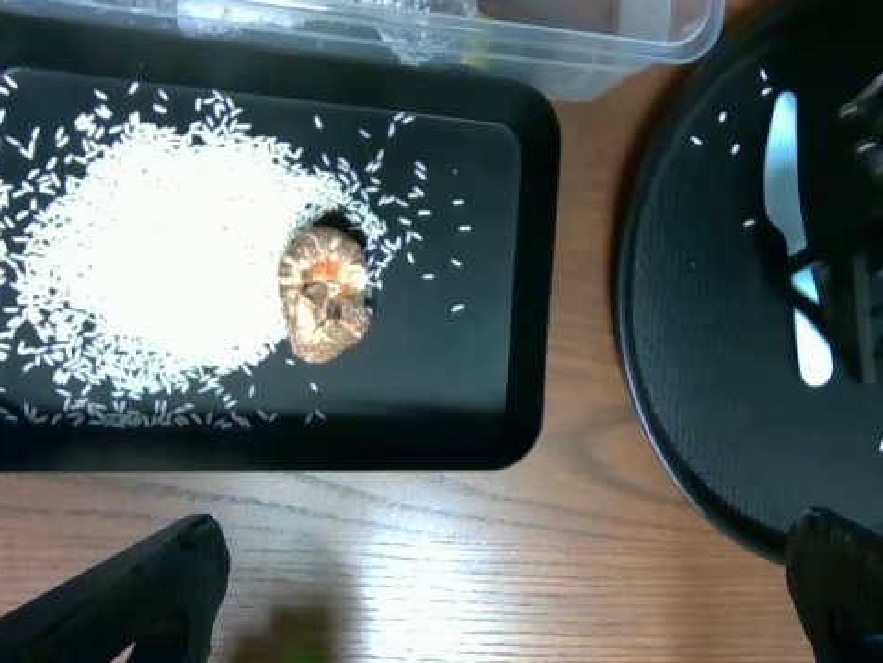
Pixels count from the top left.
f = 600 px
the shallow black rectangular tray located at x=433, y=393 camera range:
32.3 cm.
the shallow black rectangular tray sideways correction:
Left by 4.1 cm.
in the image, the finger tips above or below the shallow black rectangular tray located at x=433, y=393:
Below.
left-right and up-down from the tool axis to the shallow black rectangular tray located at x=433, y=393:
Left by 4.1 cm / down by 10.0 cm.
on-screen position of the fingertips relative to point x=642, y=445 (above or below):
Below.
